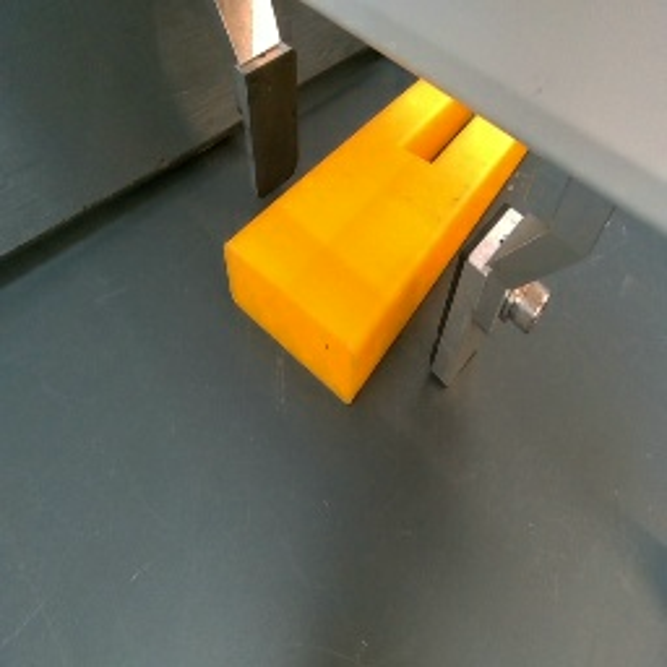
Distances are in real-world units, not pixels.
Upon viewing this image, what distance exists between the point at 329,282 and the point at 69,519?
85 mm

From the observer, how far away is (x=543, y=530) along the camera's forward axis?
0.351 ft

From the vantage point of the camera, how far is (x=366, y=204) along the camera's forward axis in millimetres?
142

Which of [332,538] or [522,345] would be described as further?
[522,345]

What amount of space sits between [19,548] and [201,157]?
0.451 ft

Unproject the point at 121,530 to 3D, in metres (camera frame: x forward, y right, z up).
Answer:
(0.104, -0.053, -0.037)

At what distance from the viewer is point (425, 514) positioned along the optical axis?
0.355 ft

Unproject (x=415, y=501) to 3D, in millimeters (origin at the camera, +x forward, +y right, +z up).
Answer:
(110, 24, -34)

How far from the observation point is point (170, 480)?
0.111m

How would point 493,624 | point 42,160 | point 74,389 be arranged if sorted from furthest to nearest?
point 42,160, point 74,389, point 493,624

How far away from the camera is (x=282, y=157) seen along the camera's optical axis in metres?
0.169

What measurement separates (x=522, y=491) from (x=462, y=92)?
8.2cm

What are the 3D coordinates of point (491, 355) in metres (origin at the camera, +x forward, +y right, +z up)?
(0.136, 0.055, -0.005)

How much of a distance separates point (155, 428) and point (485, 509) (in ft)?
0.311

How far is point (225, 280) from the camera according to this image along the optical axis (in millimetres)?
150

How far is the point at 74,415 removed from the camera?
12.0cm

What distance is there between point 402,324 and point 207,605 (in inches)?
3.25

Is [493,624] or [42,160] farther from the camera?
[42,160]

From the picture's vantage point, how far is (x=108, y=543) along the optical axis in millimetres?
102

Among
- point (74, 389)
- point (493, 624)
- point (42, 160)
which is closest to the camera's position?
point (493, 624)

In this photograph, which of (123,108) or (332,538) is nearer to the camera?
(332,538)

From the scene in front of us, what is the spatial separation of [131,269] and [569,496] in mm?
154

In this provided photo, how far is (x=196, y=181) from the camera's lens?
0.181m
